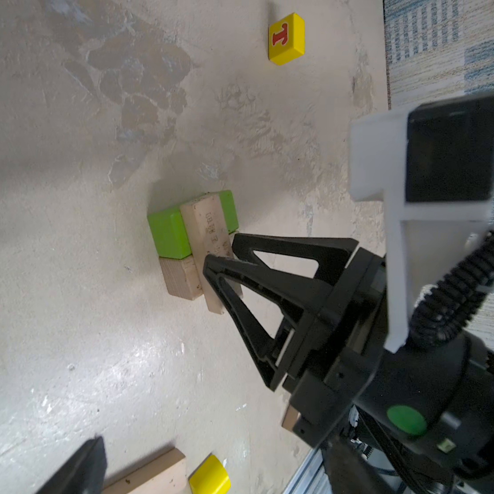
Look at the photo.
Quick one: left or right to back the gripper off from the green brick located at (170, 232)?
=> right
Is the distance from the gripper's pointing line to the plank located at (209, 230) more than 3 centimeters?
=> No.
Looking at this image, if the gripper moves 20 centimeters forward, will the fingertips stop short of the green brick located at (170, 232)?
=> No.
Based on this camera view, which vertical direction (up or down) moves the gripper toward the green brick located at (170, 232)?
=> up
